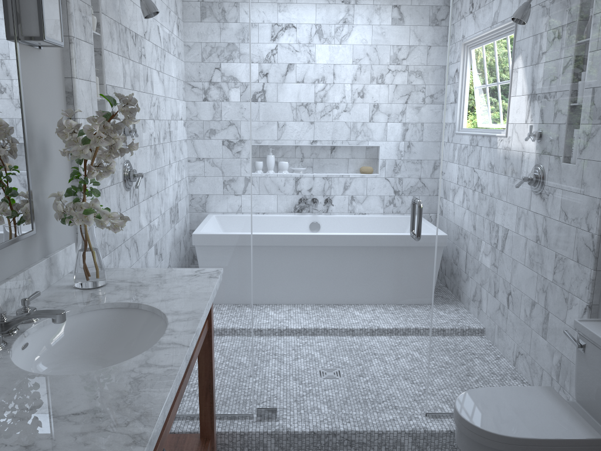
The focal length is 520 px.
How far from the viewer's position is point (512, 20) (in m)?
5.54

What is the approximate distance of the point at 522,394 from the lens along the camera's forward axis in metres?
2.02

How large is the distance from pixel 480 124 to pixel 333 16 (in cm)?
238

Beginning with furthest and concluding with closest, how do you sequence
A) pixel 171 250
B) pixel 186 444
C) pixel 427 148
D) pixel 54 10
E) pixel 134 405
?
1. pixel 427 148
2. pixel 171 250
3. pixel 186 444
4. pixel 54 10
5. pixel 134 405

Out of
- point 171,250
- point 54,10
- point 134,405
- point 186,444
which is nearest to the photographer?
point 134,405

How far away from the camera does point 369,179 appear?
20.7ft

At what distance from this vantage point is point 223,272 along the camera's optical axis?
5.47m

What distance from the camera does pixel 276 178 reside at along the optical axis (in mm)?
6311

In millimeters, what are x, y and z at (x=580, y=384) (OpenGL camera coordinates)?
(1107, -628, -2060)

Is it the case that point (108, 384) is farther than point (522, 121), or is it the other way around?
point (522, 121)

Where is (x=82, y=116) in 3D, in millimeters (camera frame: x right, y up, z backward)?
(-2082, 1040, -4970)

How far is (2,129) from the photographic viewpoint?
1.61 m

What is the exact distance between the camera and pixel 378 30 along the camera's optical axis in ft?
22.3

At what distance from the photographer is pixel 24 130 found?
174cm

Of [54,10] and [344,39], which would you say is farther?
[344,39]

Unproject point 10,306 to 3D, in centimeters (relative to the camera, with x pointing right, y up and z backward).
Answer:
(-93, -26, -167)

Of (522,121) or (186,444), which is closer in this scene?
(186,444)

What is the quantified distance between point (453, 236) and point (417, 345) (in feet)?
5.20

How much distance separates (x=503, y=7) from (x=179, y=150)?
417 centimetres

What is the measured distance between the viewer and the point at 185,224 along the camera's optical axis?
245 inches

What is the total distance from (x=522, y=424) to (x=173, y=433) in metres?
1.48

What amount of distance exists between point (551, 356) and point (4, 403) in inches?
182

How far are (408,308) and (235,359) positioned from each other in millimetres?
1846
